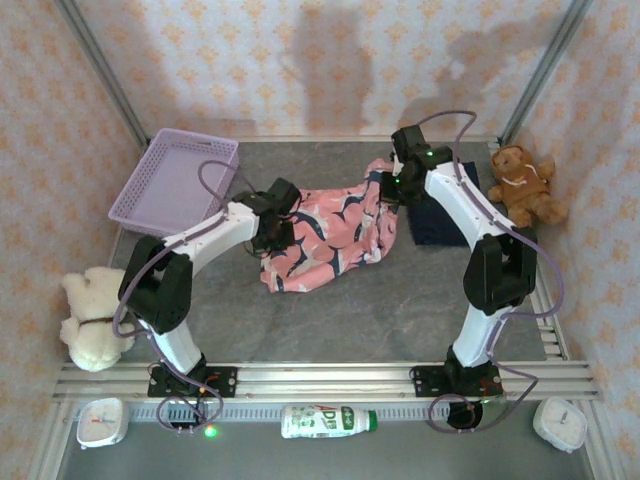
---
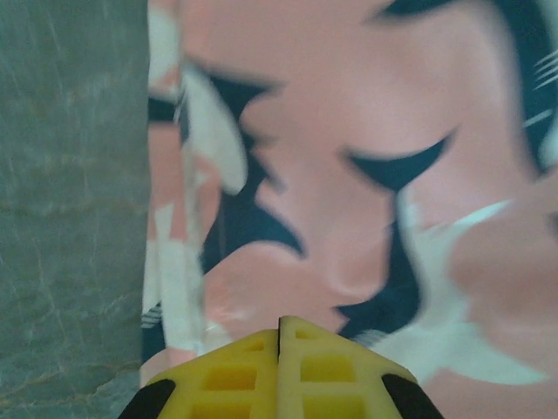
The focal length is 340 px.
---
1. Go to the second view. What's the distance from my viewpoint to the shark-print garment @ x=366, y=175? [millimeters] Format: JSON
{"estimate_mm": 152}
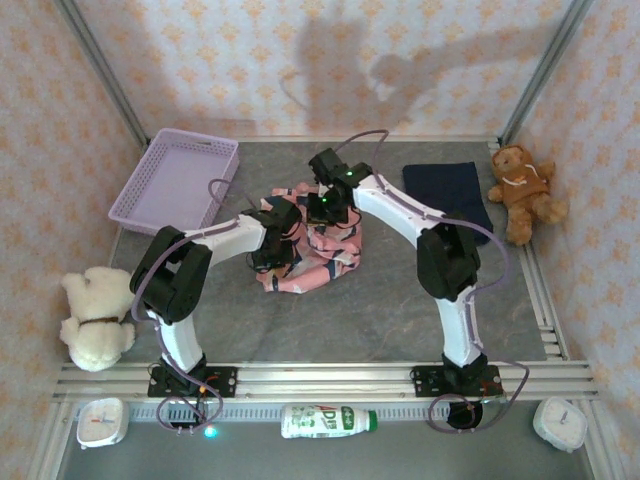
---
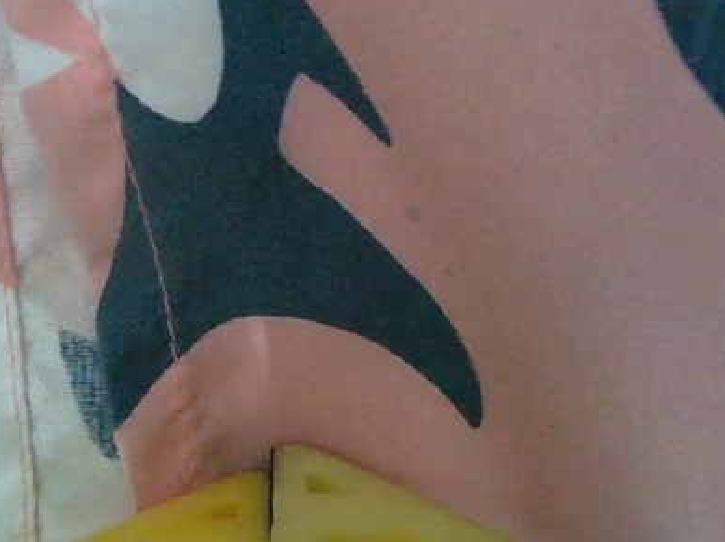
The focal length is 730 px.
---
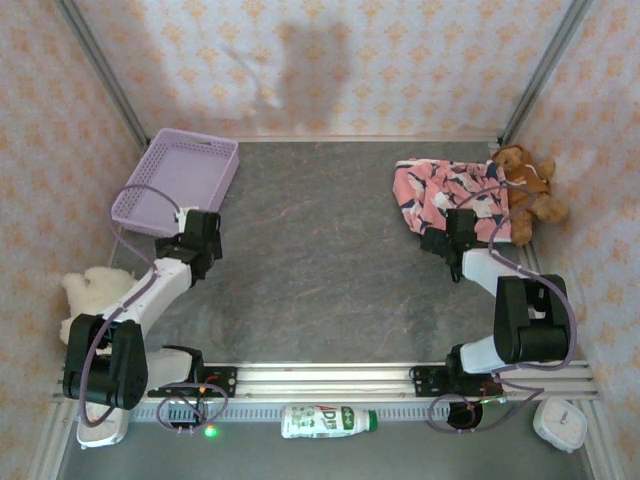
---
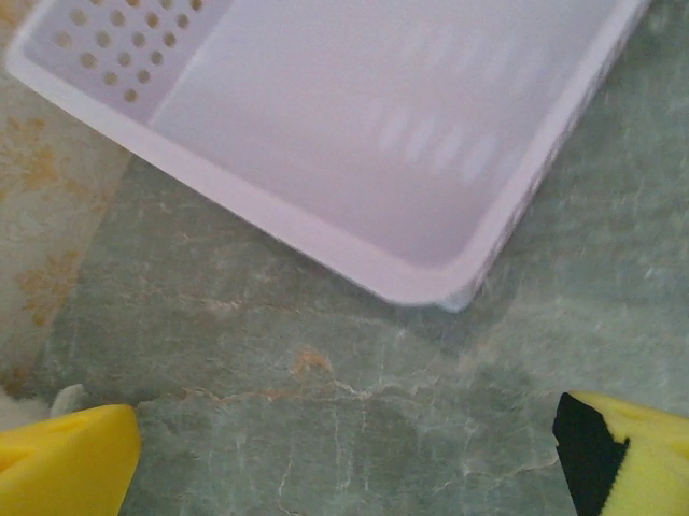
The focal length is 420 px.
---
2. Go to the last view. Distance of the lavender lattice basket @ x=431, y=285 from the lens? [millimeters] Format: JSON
{"estimate_mm": 106}
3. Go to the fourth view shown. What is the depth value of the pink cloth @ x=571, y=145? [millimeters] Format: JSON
{"estimate_mm": 85}
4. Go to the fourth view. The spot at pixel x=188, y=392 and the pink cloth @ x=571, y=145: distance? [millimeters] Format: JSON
{"estimate_mm": 53}
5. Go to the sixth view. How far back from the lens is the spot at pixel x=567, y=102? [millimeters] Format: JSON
{"estimate_mm": 109}
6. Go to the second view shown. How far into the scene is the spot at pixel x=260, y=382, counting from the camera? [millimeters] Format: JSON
{"estimate_mm": 62}
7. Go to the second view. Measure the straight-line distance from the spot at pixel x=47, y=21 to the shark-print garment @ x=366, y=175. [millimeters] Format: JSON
{"estimate_mm": 142}
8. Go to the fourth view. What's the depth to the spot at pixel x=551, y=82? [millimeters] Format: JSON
{"estimate_mm": 82}
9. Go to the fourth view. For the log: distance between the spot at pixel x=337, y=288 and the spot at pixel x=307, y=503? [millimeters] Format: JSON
{"estimate_mm": 25}
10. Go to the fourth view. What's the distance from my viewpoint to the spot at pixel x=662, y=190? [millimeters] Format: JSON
{"estimate_mm": 88}
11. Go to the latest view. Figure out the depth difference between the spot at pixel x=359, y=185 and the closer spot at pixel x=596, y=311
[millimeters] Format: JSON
{"estimate_mm": 52}
